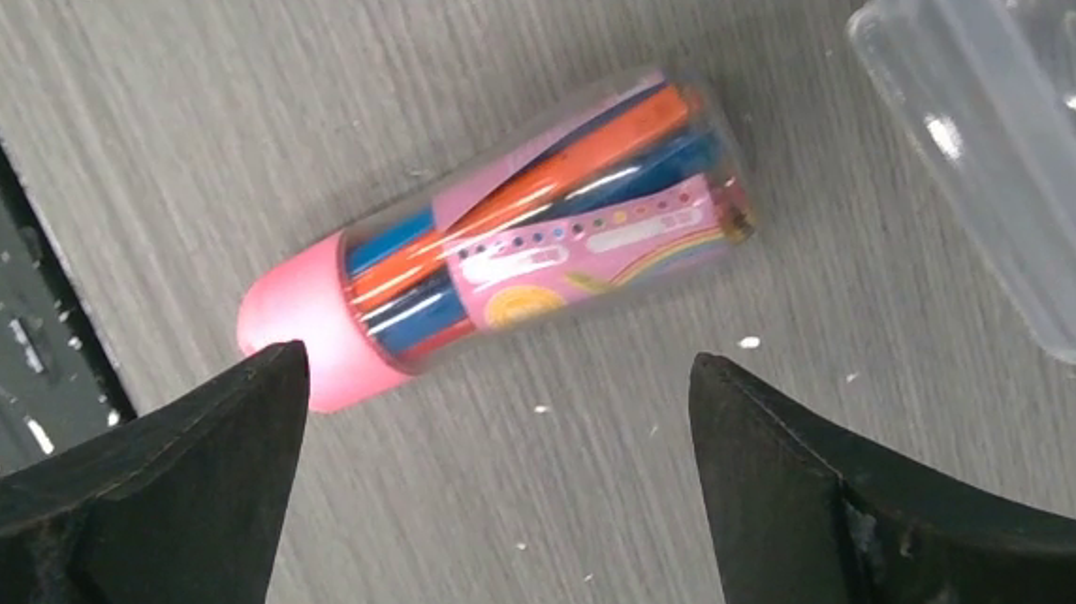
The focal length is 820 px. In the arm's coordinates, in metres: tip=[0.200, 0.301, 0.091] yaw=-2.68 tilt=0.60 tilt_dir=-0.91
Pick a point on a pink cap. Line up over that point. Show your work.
Pink cap: pixel (296, 303)
Going straight down, the gripper lands at: (517, 304)
Offset right in the picture: about -0.055 m
Offset up in the picture: about -0.004 m
Picture right, in the arm's axes = (cos(yaw), sin(yaw)) = (cos(-2.68), sin(-2.68)) = (-0.895, -0.445)
Picture up, in the arm's axes = (-sin(yaw), cos(yaw)) = (0.445, -0.895)
Move = offset right * picture right + offset up * picture up = -0.055 * (-0.895, -0.445) + (-0.004) * (0.445, -0.895) = (0.047, 0.028) m
Goal = tip + move = (0.200, 0.301) + (0.047, 0.028) = (0.247, 0.329) m
Distance to move = sqrt(0.047^2 + 0.028^2) = 0.055 m
Lined up already (within 0.02 m)? 0.055 >= 0.02, so no
